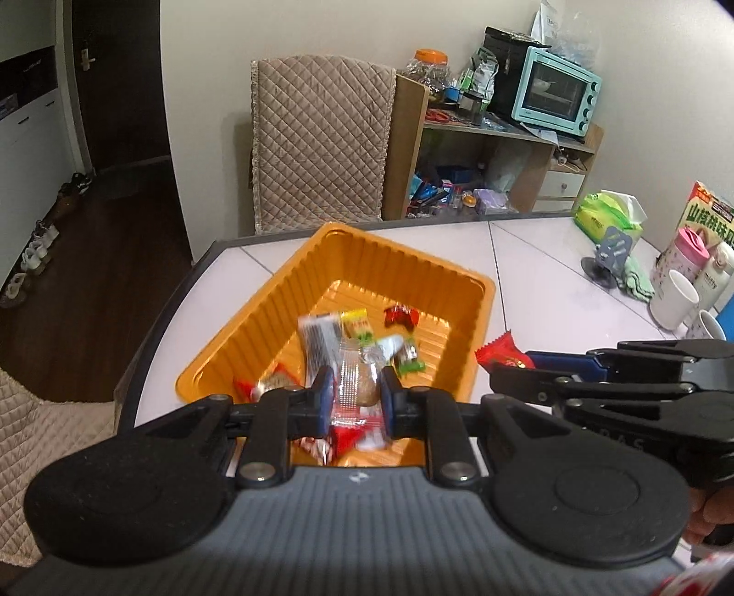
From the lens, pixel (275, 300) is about 330 millimetres away.
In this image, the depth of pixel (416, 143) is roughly 900 millimetres.
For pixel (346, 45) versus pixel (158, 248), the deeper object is pixel (158, 248).
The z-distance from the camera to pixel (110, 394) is 971 millimetres.
